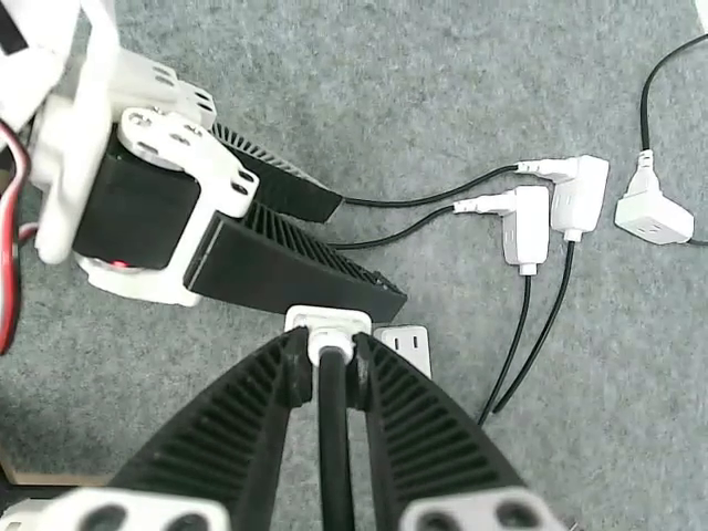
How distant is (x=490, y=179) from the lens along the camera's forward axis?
1.124 ft

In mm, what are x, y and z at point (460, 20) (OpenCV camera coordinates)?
(65, -166, 338)

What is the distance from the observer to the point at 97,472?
0.870 ft

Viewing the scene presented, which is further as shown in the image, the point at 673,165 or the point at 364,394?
the point at 673,165

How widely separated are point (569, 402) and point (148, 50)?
0.353 meters

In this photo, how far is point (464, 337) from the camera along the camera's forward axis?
33.3 centimetres

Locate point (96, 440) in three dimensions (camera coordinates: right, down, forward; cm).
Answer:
(-14.2, 9.3, 26.5)

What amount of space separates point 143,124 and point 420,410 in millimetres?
96

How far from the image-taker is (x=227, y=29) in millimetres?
289

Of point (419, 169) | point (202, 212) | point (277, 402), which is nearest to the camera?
point (277, 402)

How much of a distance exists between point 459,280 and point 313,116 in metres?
0.141

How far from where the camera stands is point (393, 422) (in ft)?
0.323

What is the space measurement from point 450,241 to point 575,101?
0.482ft

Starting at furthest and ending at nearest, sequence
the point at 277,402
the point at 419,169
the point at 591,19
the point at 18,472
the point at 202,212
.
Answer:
1. the point at 591,19
2. the point at 419,169
3. the point at 18,472
4. the point at 202,212
5. the point at 277,402

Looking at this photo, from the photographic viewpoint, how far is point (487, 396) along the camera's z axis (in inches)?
13.30

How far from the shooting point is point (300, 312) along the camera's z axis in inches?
5.73

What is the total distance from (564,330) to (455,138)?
158 mm

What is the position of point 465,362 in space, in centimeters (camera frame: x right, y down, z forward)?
(6.8, 6.4, 33.3)

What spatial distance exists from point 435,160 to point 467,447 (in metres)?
0.263

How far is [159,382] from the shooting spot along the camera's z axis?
0.275 m

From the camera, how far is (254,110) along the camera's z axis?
293 mm

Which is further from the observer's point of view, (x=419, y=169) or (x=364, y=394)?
(x=419, y=169)

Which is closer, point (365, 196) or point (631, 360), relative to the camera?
point (365, 196)
